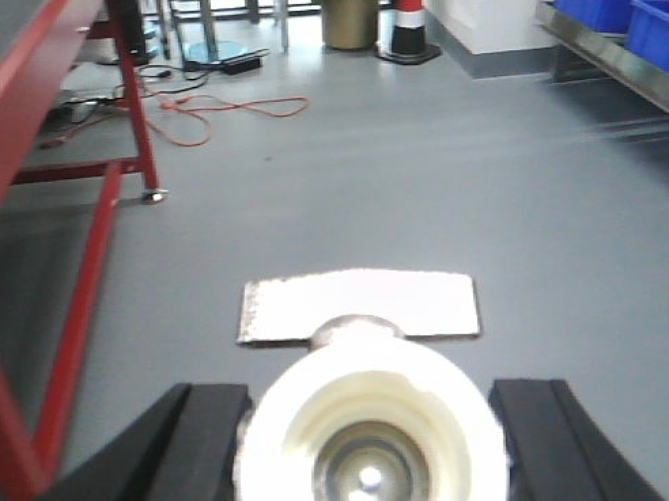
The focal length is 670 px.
1. Now find how far the point at (551,427) is from the spot at (373,405).
0.03 m.
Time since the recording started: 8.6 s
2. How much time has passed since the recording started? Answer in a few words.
8.6 s
3. How far away does the point at (623,277) sit from the point where this was shot?
1.86 m.
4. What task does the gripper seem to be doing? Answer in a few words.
carrying or moving a white object
5. What's the camera's distance to the point at (320,475)?
0.10 m.
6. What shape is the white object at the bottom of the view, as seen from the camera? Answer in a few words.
round, like a ring
7. As seen in the photo, which lies farther from the camera: the spot at (373,405) or the point at (641,226)?
The point at (641,226).
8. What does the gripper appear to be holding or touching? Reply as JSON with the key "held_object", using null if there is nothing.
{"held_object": "round white object"}
